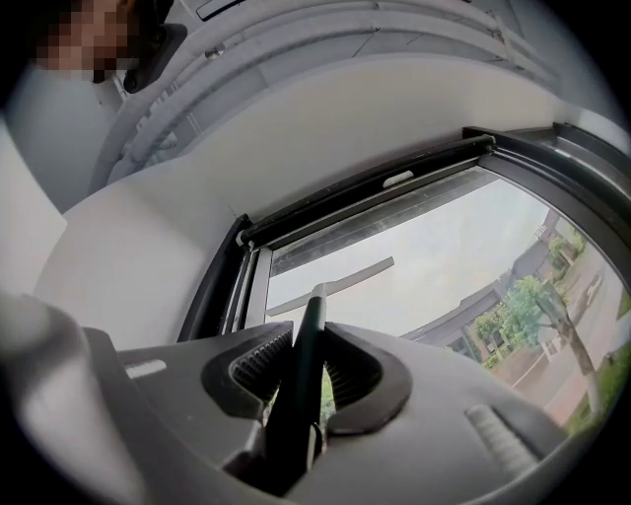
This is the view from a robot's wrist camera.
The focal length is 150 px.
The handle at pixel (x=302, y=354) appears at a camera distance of 0.08 meters.
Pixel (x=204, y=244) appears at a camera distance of 0.30 meters.
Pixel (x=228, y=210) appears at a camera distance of 0.43 meters.
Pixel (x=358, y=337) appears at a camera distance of 0.07 meters.
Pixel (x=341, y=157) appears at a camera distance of 0.38 meters.
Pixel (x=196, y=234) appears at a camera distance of 0.29 meters.
